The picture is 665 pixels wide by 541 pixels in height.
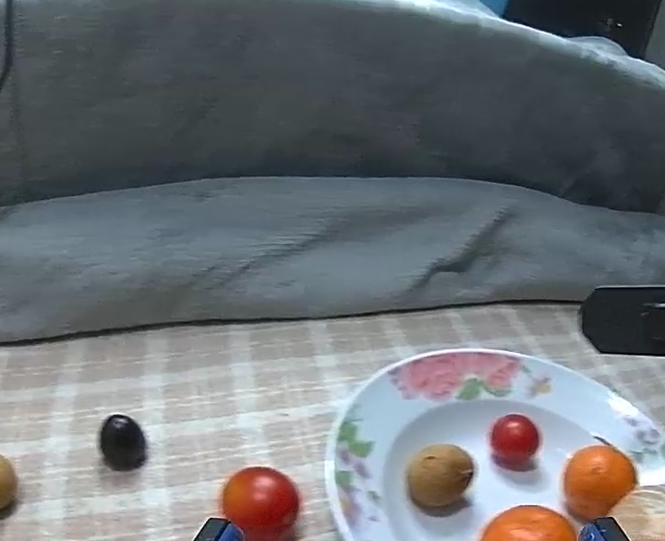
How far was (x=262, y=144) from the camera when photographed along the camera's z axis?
34.4 centimetres

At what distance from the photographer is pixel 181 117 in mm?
320

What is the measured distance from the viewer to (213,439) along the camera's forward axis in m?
0.249

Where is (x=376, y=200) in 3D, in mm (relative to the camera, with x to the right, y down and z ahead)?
(28, -46, 358)

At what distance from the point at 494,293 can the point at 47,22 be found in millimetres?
344

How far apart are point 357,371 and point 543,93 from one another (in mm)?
245

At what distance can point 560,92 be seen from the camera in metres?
0.378

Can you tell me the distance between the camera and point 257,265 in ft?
1.070

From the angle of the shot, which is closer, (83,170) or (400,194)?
(83,170)

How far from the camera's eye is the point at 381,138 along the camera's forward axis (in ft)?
1.196

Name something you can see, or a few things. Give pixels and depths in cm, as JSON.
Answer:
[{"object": "tomato", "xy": [261, 504], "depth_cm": 19.2}]

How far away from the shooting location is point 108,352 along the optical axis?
0.296 m

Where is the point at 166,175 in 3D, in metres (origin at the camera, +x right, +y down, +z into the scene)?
(-0.104, -0.062, 0.335)

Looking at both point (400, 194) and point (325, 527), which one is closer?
point (325, 527)

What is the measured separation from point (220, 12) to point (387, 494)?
27.1cm

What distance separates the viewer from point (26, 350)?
0.287 metres

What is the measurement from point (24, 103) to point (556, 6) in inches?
48.73

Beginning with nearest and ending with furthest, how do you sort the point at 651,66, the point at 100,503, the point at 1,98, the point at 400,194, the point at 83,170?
the point at 100,503
the point at 1,98
the point at 83,170
the point at 400,194
the point at 651,66
